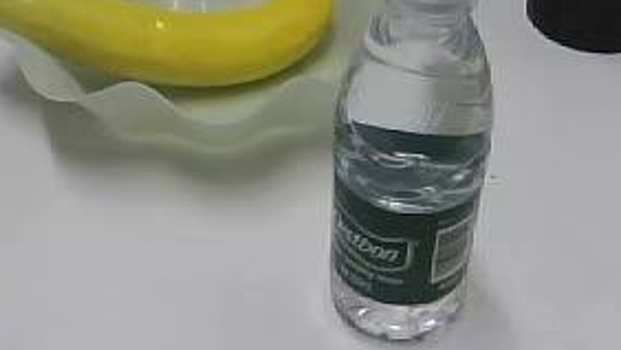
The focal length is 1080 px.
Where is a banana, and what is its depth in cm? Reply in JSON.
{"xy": [117, 36], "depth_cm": 51.2}
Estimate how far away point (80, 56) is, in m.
0.52
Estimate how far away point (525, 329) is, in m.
0.47
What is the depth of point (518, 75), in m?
0.59
